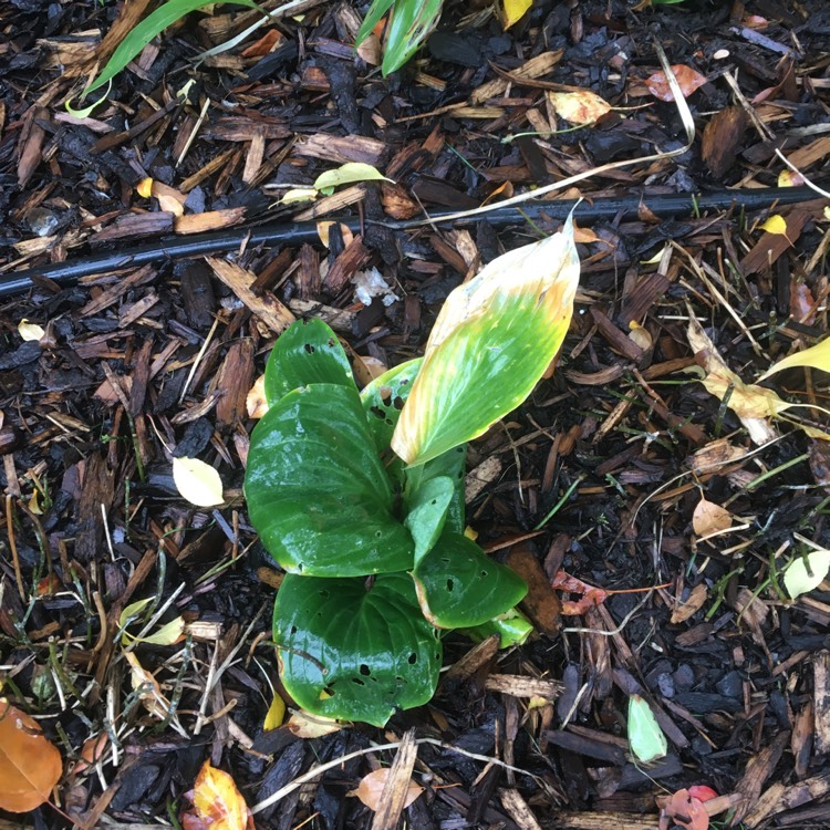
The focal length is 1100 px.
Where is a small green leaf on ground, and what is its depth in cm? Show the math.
Pixel: (348, 176)
Opposite edges: (314, 183), (379, 170)
Apparent span = √((379 - 314)² + (183 - 170)²) = 66 px
Physical span ≈ 5.0 cm
Depth = focal length · physical span / apparent span = 1100 · 5.0 / 66 = 83.3 cm
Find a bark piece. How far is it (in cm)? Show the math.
Pixel: (537, 590)
Opposite edges: (517, 545), (553, 633)
Apparent span = √((553 - 517)² + (633 - 545)²) = 95 px
Physical span ≈ 6.7 cm
Depth = focal length · physical span / apparent span = 1100 · 6.7 / 95 = 77.6 cm
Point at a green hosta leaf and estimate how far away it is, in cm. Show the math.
Pixel: (489, 346)
Opposite edges: (407, 462), (571, 225)
Apparent span = √((571 - 407)² + (462 - 225)²) = 288 px
Physical span ≈ 16.7 cm
Depth = focal length · physical span / apparent span = 1100 · 16.7 / 288 = 63.8 cm
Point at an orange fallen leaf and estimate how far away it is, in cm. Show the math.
Pixel: (377, 786)
Opposite edges: (352, 790), (423, 789)
Apparent span = √((423 - 352)² + (790 - 789)²) = 71 px
Physical span ≈ 4.7 cm
Depth = focal length · physical span / apparent span = 1100 · 4.7 / 71 = 72.8 cm
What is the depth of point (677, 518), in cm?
78.3
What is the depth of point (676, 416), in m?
0.795
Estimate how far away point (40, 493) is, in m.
0.822
